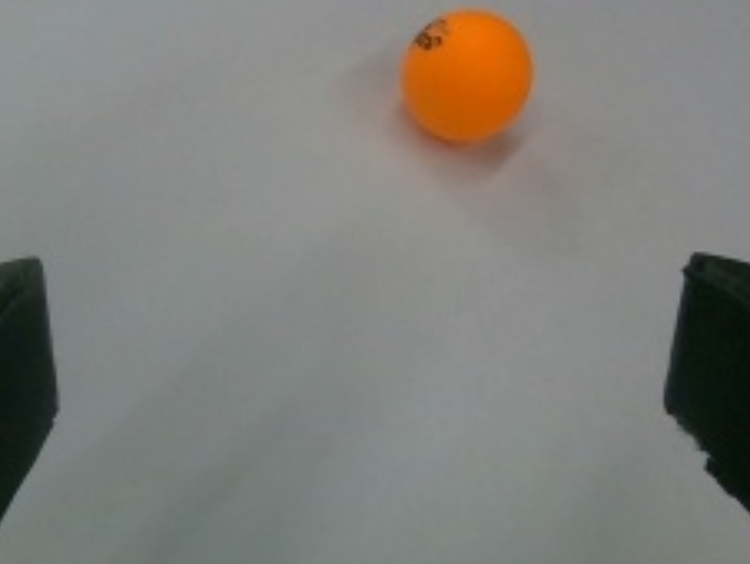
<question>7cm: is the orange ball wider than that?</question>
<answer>No.</answer>
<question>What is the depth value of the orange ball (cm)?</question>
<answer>20.9cm.</answer>
